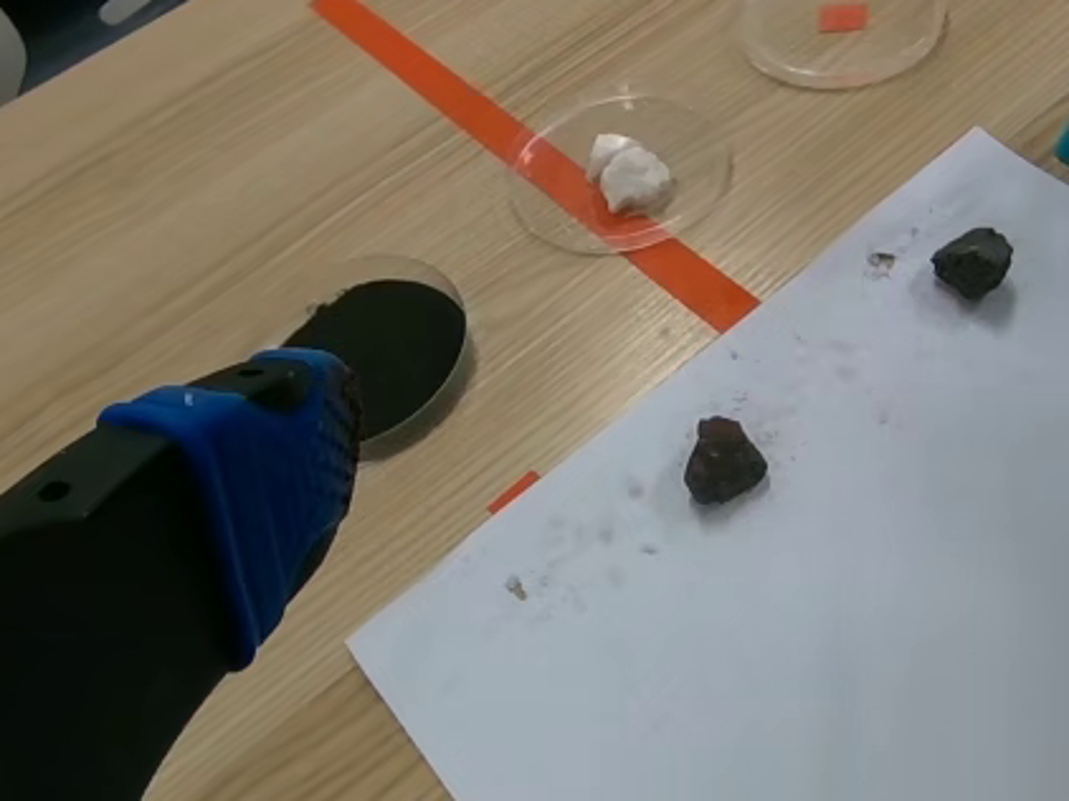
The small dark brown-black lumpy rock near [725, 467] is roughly 2.3 cm across.
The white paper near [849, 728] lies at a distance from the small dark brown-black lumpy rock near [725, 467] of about 8.4 cm.
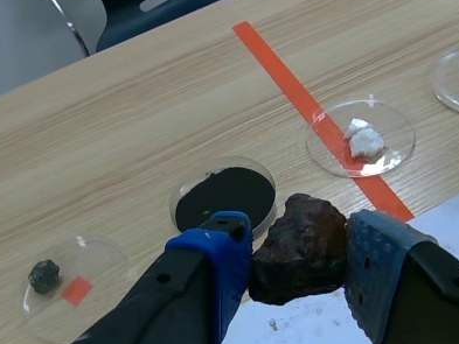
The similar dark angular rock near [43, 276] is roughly 2.5 cm across.
